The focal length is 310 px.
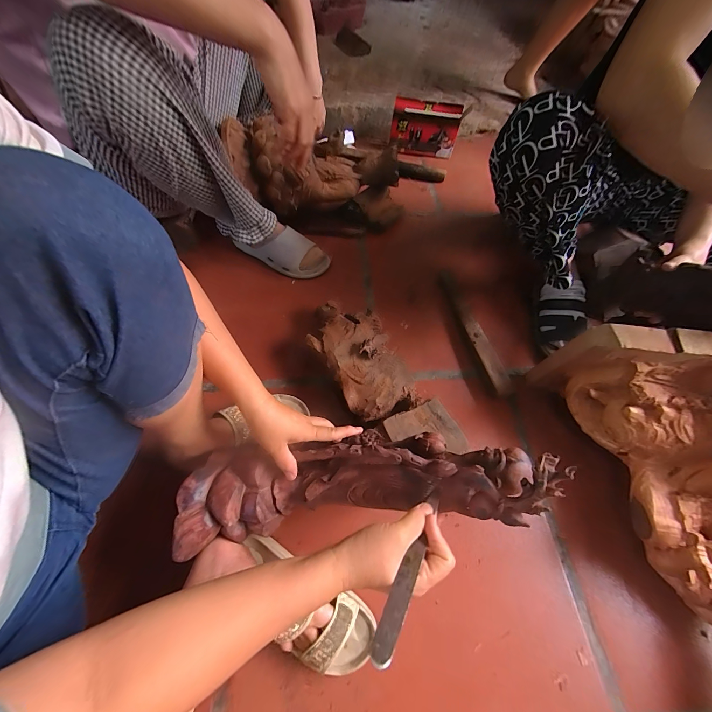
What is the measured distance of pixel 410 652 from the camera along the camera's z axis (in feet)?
1.39

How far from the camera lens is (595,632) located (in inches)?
17.54

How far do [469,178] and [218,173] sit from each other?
0.87 meters

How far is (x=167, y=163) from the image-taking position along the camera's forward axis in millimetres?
421

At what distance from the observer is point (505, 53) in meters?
1.38

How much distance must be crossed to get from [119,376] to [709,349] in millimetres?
685

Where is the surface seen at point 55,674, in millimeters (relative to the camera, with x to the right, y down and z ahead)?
(-203, 215, 208)

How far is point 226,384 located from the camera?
36.4 cm

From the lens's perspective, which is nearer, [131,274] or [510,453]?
[131,274]

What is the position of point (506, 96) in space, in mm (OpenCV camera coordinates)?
(637, -1101, 1299)

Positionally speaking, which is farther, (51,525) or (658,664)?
(658,664)

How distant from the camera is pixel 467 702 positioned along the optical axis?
397 mm

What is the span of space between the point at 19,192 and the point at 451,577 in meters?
0.60

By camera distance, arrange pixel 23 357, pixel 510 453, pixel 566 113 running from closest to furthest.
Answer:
pixel 23 357 < pixel 510 453 < pixel 566 113

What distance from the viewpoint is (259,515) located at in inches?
15.15

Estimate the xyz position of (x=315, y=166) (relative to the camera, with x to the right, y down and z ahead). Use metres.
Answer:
(-0.097, -0.458, 0.740)

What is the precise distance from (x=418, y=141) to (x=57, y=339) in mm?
1142

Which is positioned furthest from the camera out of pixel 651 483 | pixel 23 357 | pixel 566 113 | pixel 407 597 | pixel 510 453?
pixel 651 483

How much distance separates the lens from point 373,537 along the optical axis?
29.7 cm

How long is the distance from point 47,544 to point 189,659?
7.10 inches

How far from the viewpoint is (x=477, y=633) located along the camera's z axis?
428 millimetres

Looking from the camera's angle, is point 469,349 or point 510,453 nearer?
point 510,453

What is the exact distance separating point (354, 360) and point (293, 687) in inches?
17.84
